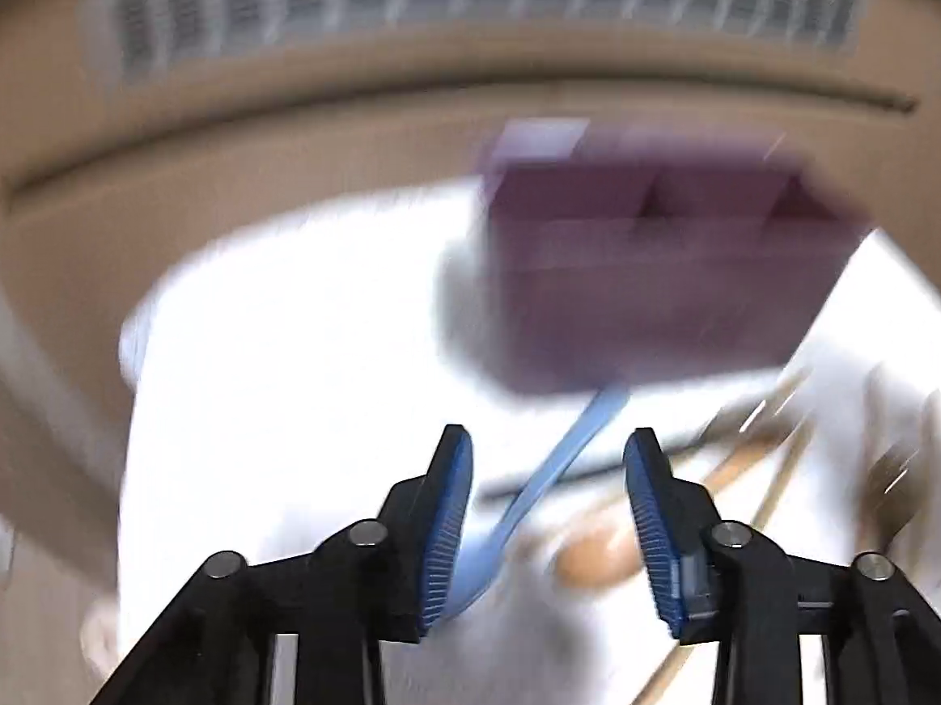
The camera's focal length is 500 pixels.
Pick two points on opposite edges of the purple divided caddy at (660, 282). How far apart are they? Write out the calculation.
True span ≈ 13.1 cm
Edges: (647, 386), (679, 138)
Span in the image = √((679 - 647)² + (386 - 138)²) = 250 px
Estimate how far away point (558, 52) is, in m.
0.297
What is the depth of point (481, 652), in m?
0.166
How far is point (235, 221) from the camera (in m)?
0.302
